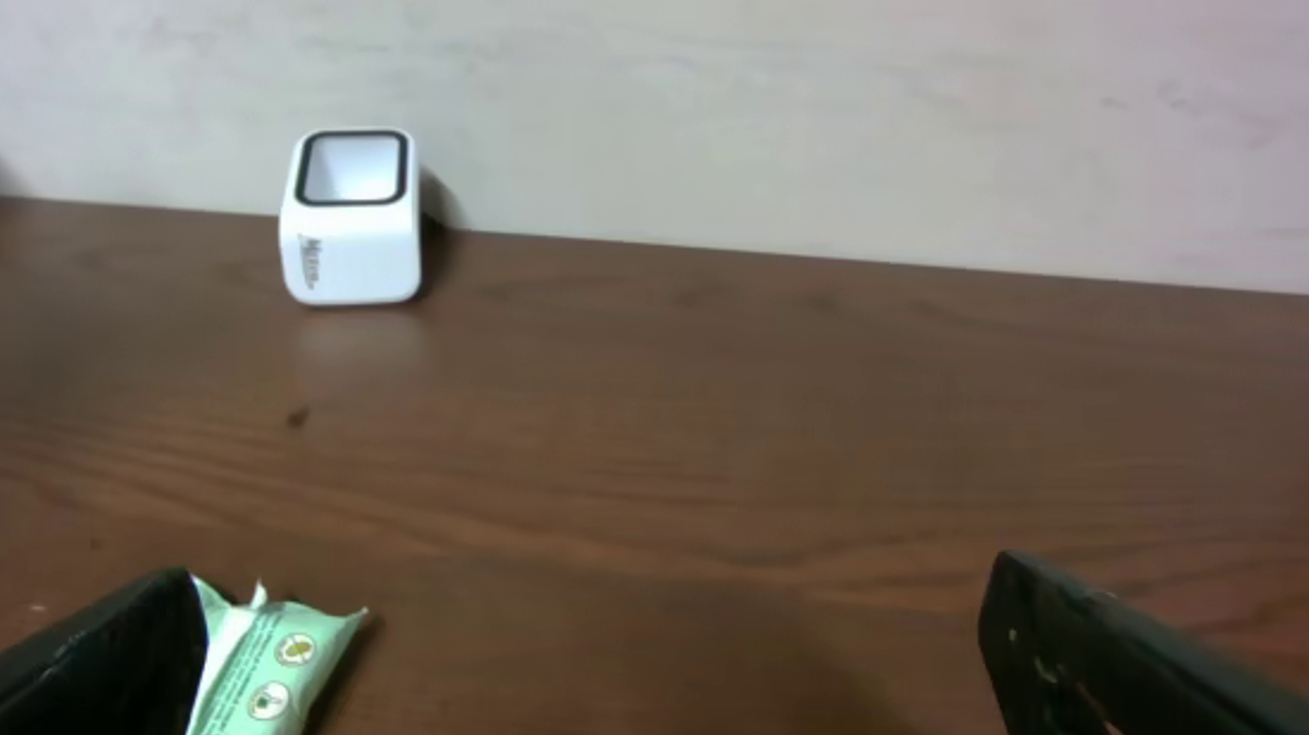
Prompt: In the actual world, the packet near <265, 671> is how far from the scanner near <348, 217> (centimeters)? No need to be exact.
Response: Roughly 30 cm in a straight line.

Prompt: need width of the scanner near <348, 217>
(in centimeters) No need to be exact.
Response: Something like 9 cm.

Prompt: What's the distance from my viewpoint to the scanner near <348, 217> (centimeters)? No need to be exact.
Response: Depth: 48 cm.

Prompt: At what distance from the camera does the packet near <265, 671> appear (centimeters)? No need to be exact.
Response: Looks like 24 cm.

